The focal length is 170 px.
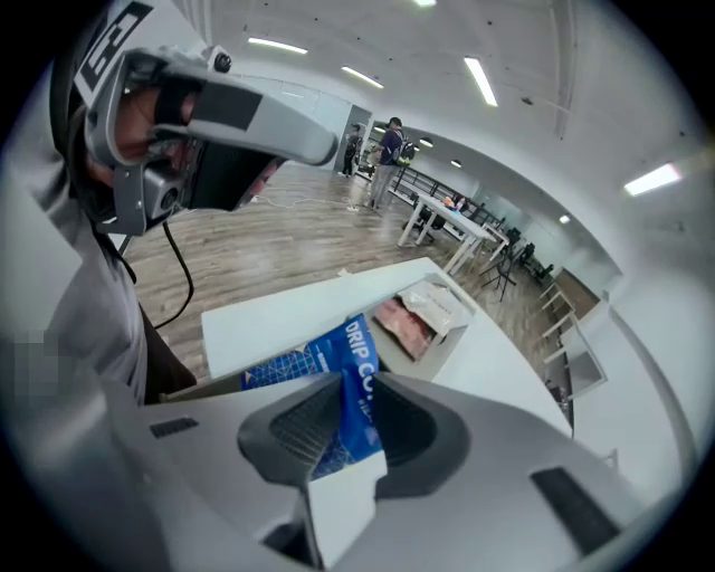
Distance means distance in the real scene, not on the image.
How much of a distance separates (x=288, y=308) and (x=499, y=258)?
237.47 inches

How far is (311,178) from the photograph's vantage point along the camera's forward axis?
11.479 ft

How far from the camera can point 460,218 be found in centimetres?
176.0

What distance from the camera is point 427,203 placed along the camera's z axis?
1777mm

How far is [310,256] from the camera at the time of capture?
1.562 m

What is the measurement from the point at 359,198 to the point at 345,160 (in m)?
2.614

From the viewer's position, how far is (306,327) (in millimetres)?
236

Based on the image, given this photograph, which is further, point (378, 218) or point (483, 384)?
point (378, 218)

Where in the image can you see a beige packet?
[438,303]

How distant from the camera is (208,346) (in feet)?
0.540

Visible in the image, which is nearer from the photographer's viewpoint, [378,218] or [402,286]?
[402,286]

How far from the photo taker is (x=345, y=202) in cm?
291.1

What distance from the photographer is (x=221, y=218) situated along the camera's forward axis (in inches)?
59.29

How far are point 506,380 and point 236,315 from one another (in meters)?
0.542

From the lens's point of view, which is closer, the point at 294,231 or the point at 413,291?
the point at 413,291

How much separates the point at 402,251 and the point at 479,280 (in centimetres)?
155.0

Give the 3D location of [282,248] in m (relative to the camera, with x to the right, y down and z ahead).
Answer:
(-0.740, -0.400, 1.504)

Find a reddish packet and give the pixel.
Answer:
(399, 326)

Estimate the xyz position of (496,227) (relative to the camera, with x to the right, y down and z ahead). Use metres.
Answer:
(3.743, -1.726, 3.704)
